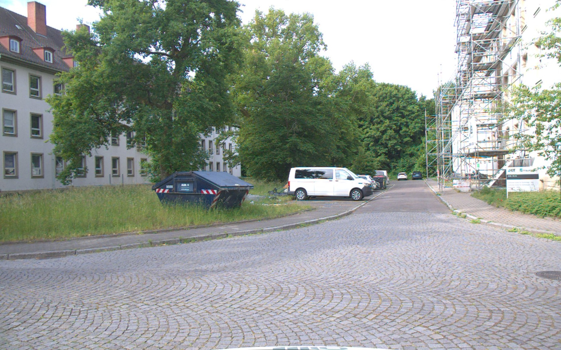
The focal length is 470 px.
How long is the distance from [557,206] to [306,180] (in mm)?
16404

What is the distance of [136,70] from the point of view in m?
36.3

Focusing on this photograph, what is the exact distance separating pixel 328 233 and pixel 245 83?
3657 centimetres

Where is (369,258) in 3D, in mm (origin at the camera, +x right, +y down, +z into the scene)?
(1501, 1457, 8352)

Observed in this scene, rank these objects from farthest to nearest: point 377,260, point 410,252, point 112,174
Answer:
point 112,174 > point 410,252 > point 377,260

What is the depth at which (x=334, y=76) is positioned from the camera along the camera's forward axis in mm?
53449

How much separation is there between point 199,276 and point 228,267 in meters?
0.99

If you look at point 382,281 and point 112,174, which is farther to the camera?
point 112,174

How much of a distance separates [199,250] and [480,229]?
7.66 meters

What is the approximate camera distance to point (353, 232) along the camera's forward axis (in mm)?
12364

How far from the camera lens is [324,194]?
94.1ft

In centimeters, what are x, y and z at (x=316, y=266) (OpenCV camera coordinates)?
(52, 148, 778)

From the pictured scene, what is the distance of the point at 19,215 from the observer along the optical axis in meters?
14.2

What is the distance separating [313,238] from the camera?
11.4 meters

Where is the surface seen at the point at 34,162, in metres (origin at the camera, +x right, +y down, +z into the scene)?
(-23.84, -0.85, 44.78)

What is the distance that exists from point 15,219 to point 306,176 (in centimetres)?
1788

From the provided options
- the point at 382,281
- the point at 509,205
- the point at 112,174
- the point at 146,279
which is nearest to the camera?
the point at 382,281

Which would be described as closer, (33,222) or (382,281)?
(382,281)

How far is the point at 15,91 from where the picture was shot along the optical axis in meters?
41.4

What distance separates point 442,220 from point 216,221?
7.25 meters

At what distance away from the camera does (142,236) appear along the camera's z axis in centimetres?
1295

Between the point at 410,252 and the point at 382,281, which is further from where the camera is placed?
the point at 410,252

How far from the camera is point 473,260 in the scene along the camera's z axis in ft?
26.3
